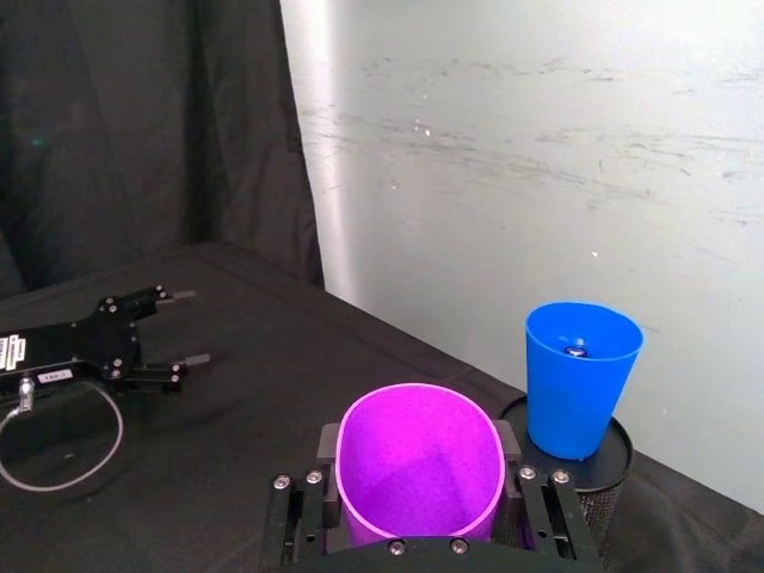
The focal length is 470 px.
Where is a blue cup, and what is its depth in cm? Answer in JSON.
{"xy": [581, 345], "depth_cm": 29.8}
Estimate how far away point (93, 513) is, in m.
0.367
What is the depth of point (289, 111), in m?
0.905
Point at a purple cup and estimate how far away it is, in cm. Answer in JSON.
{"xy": [420, 456], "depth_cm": 16.9}
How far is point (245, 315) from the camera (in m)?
0.636
